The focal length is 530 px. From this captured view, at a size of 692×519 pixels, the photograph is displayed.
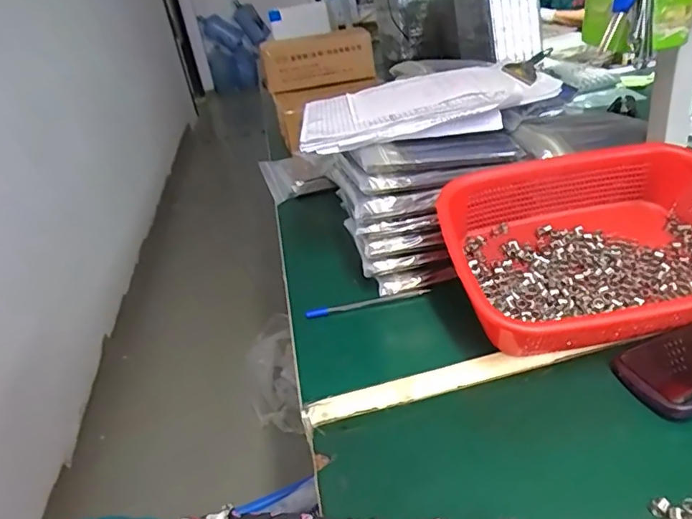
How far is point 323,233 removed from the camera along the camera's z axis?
0.866 meters

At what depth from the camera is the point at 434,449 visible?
16.45 inches

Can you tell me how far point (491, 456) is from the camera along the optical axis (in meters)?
0.405

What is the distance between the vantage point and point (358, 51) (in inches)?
52.26

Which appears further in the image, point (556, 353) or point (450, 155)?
point (450, 155)

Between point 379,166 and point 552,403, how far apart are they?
29.5cm

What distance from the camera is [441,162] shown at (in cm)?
58.0

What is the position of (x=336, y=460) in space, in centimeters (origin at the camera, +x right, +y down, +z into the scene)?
(-0.7, 15.7, 41.5)

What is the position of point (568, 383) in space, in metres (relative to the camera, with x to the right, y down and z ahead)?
(0.190, 0.106, 0.438)

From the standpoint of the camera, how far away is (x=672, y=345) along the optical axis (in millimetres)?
448

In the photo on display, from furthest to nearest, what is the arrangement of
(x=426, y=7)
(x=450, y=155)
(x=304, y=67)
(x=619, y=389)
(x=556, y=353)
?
(x=426, y=7)
(x=304, y=67)
(x=450, y=155)
(x=556, y=353)
(x=619, y=389)

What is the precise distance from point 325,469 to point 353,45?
1138 millimetres

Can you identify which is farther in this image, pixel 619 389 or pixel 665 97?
pixel 665 97

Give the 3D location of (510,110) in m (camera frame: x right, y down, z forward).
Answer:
(0.195, -0.176, 0.613)

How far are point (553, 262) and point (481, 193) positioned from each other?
10.3 cm

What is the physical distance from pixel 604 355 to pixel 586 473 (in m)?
0.116

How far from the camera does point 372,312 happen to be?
618 millimetres

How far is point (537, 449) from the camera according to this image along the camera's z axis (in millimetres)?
400

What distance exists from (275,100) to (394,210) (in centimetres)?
90.5

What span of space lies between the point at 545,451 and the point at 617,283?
194mm

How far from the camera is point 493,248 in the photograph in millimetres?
552

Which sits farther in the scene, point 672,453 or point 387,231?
point 387,231

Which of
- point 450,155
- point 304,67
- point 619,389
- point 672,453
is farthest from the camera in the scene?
point 304,67
